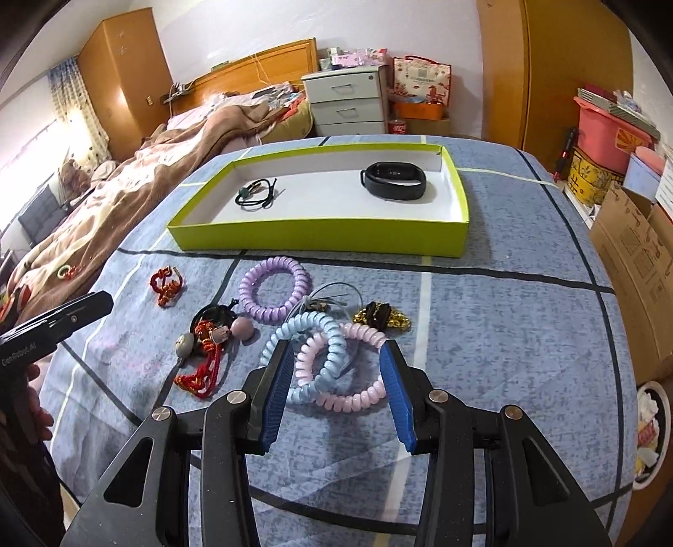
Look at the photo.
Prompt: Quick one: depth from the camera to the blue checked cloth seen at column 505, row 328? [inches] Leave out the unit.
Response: 5.2

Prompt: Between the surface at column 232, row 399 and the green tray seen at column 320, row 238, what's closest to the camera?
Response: surface at column 232, row 399

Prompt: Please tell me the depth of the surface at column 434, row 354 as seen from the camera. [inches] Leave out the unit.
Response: 5.3

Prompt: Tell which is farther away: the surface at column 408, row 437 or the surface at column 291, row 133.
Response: surface at column 291, row 133

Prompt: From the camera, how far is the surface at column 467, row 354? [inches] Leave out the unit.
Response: 5.1

